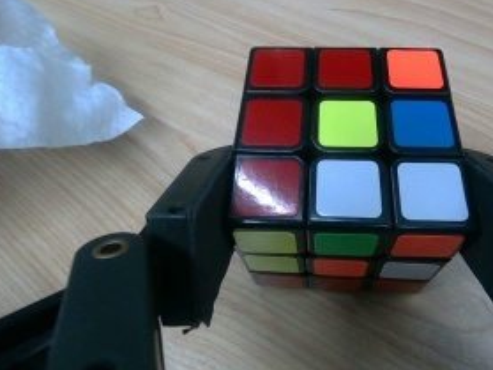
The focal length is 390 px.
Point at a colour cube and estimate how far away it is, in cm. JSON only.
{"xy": [350, 216], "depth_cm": 7.4}
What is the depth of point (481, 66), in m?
0.177
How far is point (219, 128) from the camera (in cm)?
17.2
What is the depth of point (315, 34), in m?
0.198
